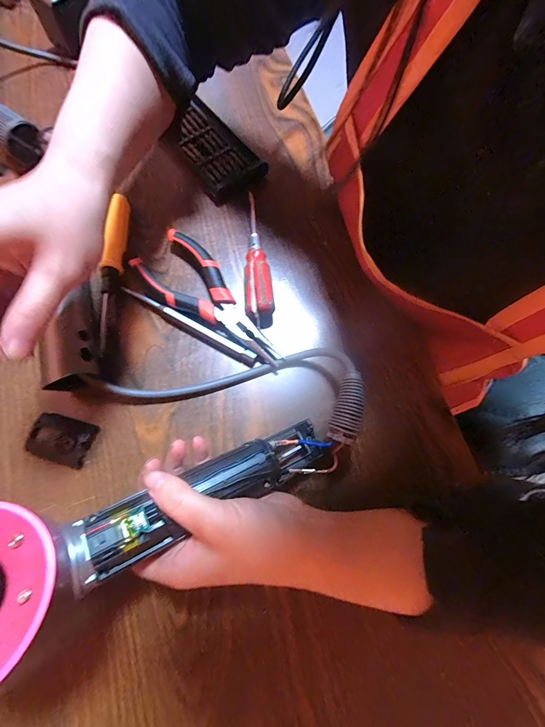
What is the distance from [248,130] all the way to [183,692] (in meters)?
0.49

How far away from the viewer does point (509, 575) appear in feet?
0.70

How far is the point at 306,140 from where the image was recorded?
0.35 m

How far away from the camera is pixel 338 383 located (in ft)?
0.88

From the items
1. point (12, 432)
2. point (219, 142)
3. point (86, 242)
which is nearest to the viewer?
point (86, 242)

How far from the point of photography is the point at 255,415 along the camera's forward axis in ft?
0.84

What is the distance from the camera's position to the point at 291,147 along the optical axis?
1.142 ft

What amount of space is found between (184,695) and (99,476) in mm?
151

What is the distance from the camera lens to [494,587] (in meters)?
0.21

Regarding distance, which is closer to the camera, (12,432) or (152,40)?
(152,40)

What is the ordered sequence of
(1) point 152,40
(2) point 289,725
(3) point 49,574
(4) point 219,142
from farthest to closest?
1. (4) point 219,142
2. (1) point 152,40
3. (2) point 289,725
4. (3) point 49,574

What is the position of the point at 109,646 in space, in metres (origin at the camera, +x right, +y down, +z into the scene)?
(-0.107, 0.185, 0.206)

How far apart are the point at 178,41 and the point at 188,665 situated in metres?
0.43

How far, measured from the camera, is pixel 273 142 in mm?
349

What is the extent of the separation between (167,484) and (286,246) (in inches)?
9.39

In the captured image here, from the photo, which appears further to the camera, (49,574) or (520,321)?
(520,321)

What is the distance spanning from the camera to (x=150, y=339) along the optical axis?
0.907 feet

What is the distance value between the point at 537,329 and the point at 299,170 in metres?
0.27

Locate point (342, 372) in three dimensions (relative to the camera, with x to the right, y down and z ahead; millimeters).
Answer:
(61, 8, 272)

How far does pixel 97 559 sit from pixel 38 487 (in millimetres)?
108

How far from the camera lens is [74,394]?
9.93 inches

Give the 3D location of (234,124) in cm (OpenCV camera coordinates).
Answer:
(-4.3, -26.7, 35.3)
